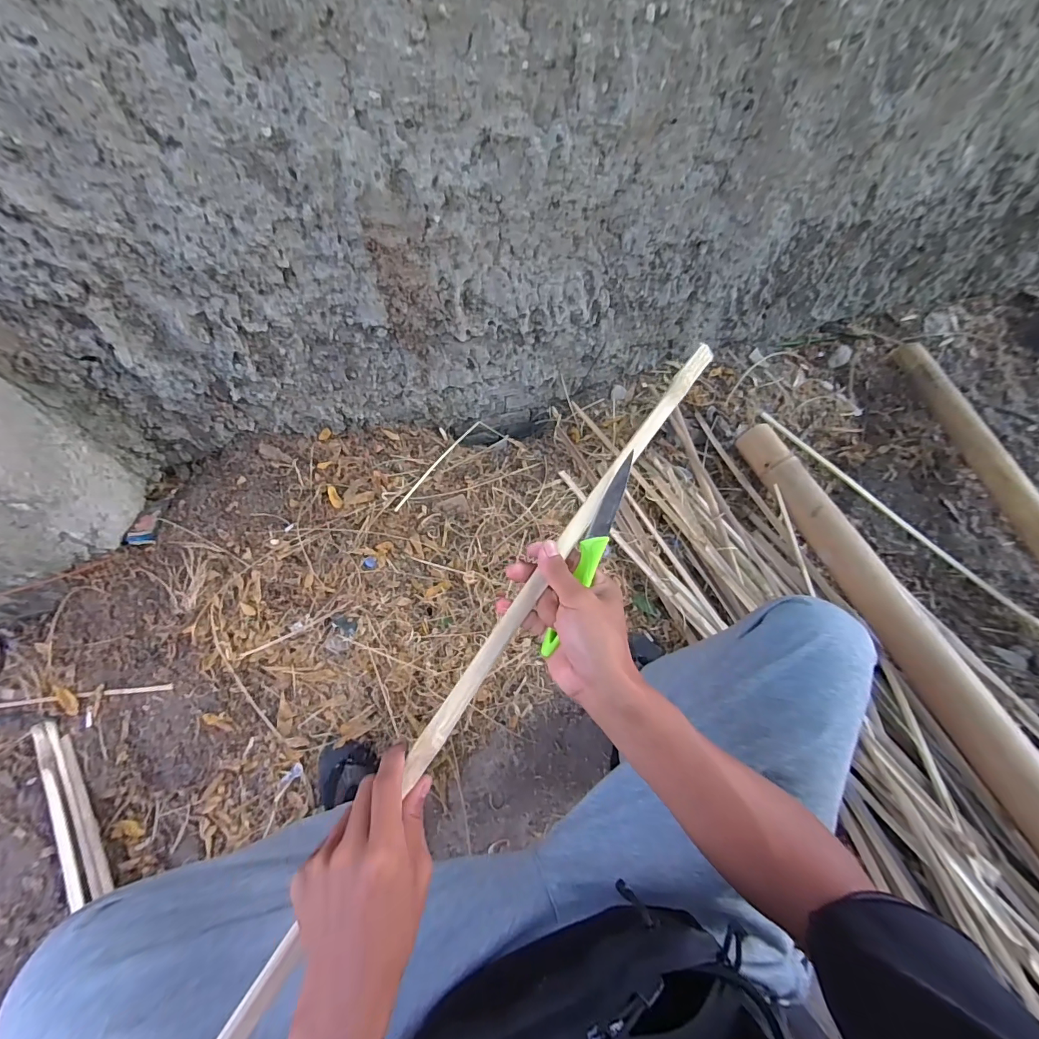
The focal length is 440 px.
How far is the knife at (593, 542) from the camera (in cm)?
38.1
